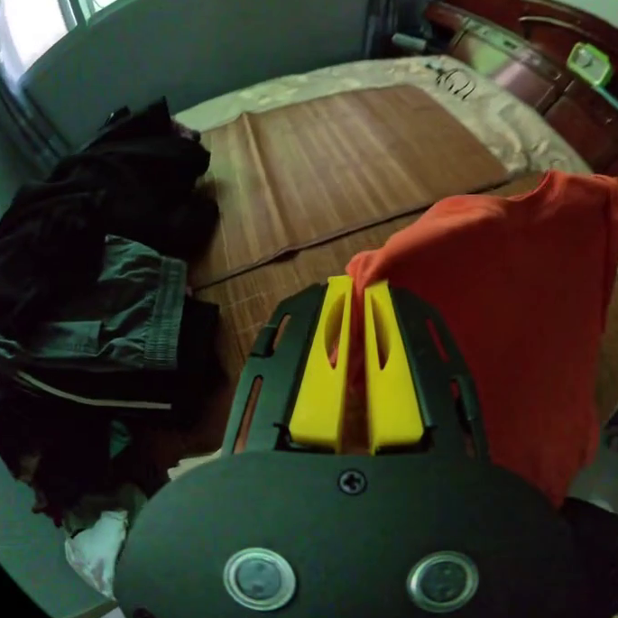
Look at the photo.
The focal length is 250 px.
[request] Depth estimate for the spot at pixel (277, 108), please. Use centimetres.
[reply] 101.8 cm
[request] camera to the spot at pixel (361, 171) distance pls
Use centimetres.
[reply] 83.2 cm
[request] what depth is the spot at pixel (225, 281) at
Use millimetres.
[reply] 763 mm
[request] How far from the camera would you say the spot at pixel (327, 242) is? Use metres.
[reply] 0.761 m
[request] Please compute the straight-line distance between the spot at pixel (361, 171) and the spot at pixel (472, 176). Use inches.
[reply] 18.0 in
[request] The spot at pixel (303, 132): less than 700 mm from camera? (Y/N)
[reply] N
